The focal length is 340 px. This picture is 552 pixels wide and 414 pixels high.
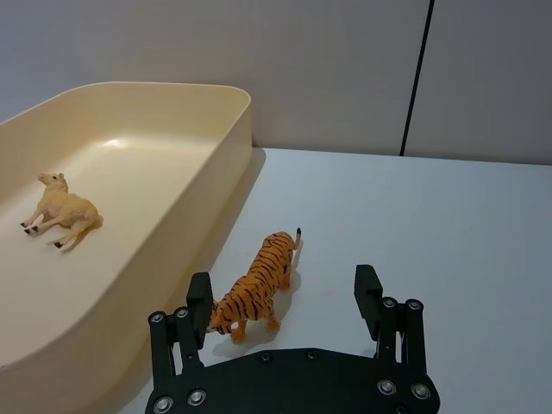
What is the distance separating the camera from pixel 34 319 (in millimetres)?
265

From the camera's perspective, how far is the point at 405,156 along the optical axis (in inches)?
16.31

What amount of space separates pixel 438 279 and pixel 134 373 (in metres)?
0.24

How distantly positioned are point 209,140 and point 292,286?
0.24 metres

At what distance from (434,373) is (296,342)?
0.09m

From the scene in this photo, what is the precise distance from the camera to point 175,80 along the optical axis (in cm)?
41.2

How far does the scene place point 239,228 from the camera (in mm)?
329

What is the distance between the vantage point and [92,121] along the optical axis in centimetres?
44.5

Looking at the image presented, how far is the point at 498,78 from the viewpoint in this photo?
333 mm

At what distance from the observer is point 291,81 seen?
1.257 ft

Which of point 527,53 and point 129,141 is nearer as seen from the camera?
point 527,53

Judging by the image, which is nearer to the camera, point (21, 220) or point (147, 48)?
point (21, 220)

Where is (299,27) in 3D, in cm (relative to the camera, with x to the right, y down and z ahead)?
(2.5, -18.3, 34.2)

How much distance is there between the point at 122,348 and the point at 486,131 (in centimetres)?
40.5

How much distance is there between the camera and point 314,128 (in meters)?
0.42

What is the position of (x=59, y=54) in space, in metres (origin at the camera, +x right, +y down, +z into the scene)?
(-0.269, -0.191, 0.420)

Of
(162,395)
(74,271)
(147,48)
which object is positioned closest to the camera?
(162,395)
